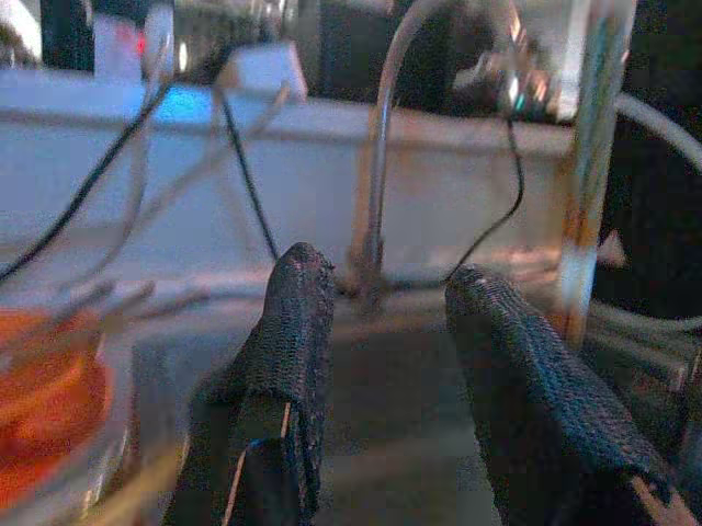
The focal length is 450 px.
- Which one's nearer, pixel 217,172 or pixel 21,441?
= pixel 21,441
- Which one's nearer, pixel 462,293 or pixel 389,306?
= pixel 462,293
- Which one's nearer, pixel 151,43 or pixel 93,370?
= pixel 93,370
- What's the as-the-crow-flies distance from pixel 93,370 to pixel 21,441 (inches)? Round it.
= 2
- Judging from the image, how far is pixel 151,43 from pixel 462,293 (inches)? Round it.
= 17
- At what distance from the camera does pixel 663,264 appear (inches)? Round it.
= 21
